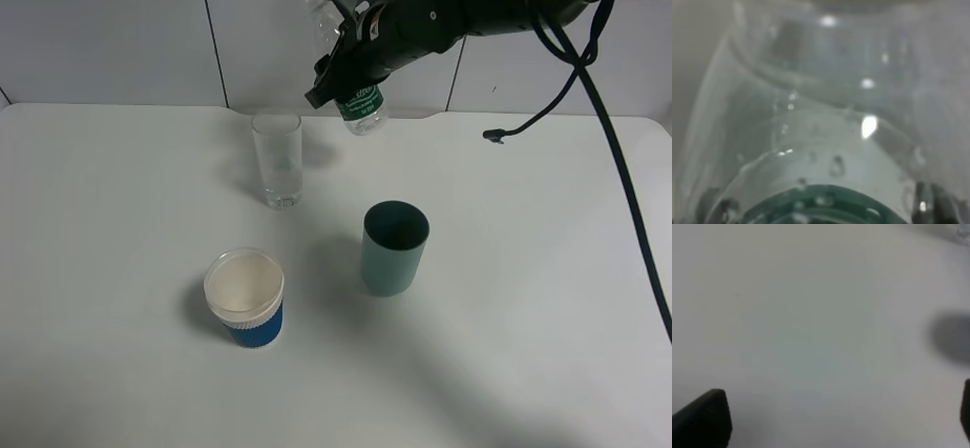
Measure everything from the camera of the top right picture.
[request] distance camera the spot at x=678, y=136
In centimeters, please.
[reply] 25.9 centimeters
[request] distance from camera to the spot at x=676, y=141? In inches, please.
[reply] 10.1 inches
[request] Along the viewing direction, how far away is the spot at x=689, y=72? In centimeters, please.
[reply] 27.9 centimeters
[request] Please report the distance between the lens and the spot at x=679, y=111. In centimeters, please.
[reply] 26.6 centimeters
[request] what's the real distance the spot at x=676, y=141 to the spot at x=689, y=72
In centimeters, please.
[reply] 5.1 centimeters
